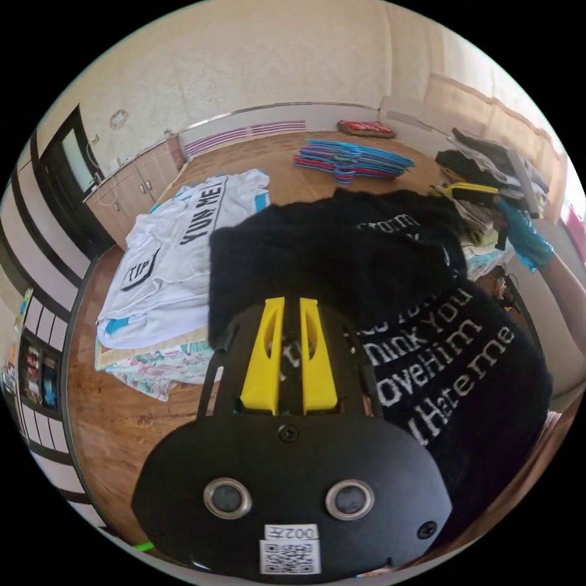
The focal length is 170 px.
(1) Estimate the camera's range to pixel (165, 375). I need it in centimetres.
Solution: 34.3 cm
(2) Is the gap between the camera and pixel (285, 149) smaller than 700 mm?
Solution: No
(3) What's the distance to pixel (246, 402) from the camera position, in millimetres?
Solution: 60 mm
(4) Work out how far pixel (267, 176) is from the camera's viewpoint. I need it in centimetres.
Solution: 59.3 cm
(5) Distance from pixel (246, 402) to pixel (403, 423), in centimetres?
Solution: 18.3 cm
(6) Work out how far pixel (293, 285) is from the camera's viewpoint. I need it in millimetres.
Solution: 274 mm
